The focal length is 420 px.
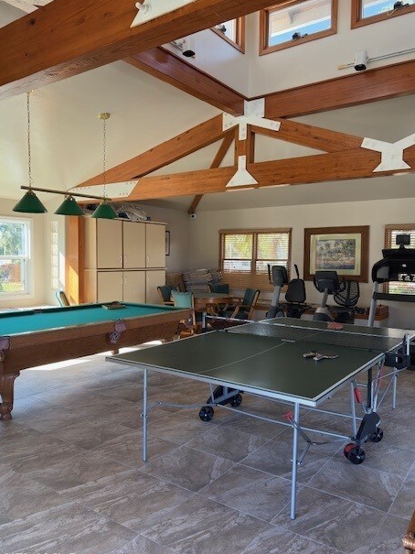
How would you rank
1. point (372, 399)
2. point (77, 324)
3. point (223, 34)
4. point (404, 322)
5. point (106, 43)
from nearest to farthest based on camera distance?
1. point (106, 43)
2. point (372, 399)
3. point (77, 324)
4. point (223, 34)
5. point (404, 322)

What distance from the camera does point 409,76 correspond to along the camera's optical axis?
438 cm

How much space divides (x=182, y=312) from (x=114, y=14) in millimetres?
3537

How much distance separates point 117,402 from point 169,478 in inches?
61.0

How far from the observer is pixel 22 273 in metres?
7.28

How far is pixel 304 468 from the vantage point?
2.93m

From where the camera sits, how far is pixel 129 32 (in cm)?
230

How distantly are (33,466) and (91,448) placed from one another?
43 centimetres

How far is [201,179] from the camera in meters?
5.86

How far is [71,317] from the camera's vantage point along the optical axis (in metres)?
4.71

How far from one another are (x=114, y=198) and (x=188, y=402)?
3813 millimetres

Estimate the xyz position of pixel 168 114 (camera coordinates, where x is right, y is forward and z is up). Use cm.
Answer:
(-52, 563, 216)

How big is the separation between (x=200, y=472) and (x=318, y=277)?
4.32 m

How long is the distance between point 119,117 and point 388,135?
3.60 m

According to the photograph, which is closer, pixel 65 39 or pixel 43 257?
pixel 65 39

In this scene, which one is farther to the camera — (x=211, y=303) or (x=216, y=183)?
(x=211, y=303)

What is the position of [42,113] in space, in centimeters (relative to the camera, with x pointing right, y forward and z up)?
(-201, 514, 199)

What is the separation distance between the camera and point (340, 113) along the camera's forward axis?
5.66 meters

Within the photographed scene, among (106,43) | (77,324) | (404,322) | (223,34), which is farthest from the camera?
(404,322)

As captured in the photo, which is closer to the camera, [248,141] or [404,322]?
[248,141]

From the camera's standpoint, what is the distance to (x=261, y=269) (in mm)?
8796

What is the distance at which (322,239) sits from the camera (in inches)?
316

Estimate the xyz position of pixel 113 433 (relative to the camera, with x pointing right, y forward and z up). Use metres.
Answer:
(-0.76, 3.39, -1.26)
